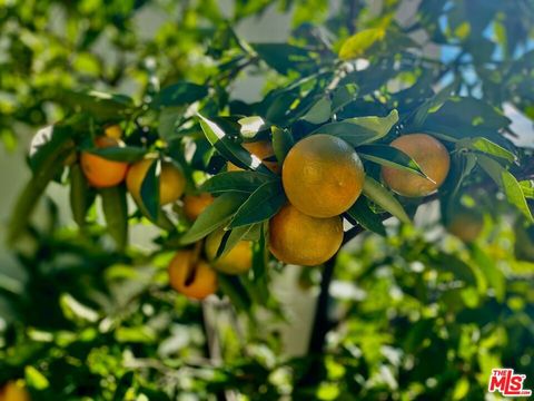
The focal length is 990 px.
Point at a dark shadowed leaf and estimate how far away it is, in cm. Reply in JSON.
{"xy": [361, 128], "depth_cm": 77.3}
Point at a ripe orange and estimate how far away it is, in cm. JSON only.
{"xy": [323, 176], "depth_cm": 75.1}
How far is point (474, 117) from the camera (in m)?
0.93
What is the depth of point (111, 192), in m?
1.03
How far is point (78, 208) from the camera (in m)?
1.02
